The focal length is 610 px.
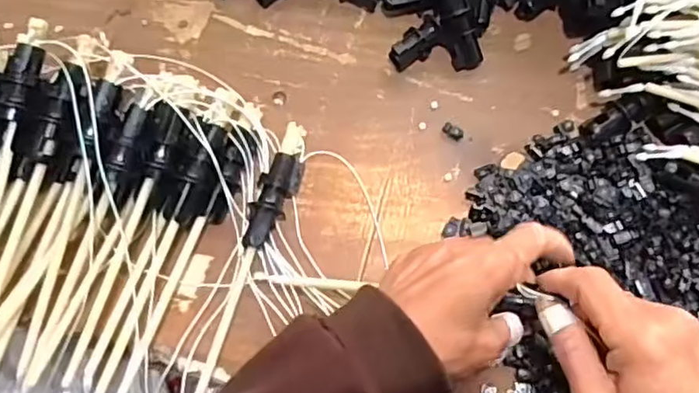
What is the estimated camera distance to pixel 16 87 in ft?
1.33

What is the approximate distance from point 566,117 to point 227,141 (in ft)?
0.80

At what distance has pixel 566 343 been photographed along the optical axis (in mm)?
306

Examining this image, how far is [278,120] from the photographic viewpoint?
445 mm

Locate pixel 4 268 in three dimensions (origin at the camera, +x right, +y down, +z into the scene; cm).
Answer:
(-20.9, 4.3, 40.8)

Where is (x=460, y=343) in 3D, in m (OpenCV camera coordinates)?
(0.054, 0.070, 0.294)

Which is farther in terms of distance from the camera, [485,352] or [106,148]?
[106,148]

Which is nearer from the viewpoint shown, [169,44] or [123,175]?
[123,175]

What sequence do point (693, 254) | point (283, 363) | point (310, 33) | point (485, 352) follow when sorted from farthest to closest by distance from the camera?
point (310, 33), point (693, 254), point (485, 352), point (283, 363)

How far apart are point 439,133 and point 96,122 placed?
0.732ft

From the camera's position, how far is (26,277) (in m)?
0.41

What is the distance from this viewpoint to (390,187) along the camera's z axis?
0.43m

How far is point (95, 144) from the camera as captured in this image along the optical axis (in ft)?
1.28

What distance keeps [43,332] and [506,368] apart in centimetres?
28.7

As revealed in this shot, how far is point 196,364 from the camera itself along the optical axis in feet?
1.31

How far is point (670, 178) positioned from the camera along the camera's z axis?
401 mm

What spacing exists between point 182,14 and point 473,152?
24.7 cm

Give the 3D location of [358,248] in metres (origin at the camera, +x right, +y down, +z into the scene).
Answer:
(0.007, 0.034, 0.422)

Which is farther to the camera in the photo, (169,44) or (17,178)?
(169,44)

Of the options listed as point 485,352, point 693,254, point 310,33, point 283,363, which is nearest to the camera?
point 283,363

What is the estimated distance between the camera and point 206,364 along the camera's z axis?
1.301ft

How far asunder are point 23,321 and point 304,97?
0.744 ft

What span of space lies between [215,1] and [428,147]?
0.20 m
